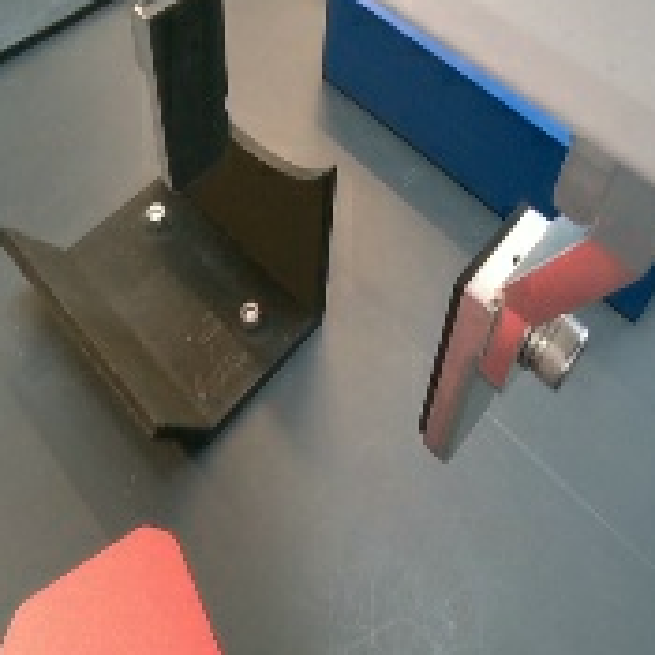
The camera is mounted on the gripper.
[request] How distant is the spot at (5, 24) from the spot at (297, 140)? Give it in centimeters.
[reply] 21.3
[request] I'd like the distance from the camera to the spot at (1, 39). Give it in centimeters.
[reply] 39.1
[request] camera to the spot at (5, 24) distance pls
Give it in centimeters.
[reply] 39.2
[request] Next, the distance between the spot at (346, 323) and the spot at (1, 39). Give it in centimeters.
[reply] 28.7
[request] How far back from the lens is the spot at (297, 140)? Give it in centimeters.
[reply] 37.5
[request] I'm wondering how far the spot at (327, 50) is from the spot at (525, 376). Give it in centimeters.
[reply] 20.9
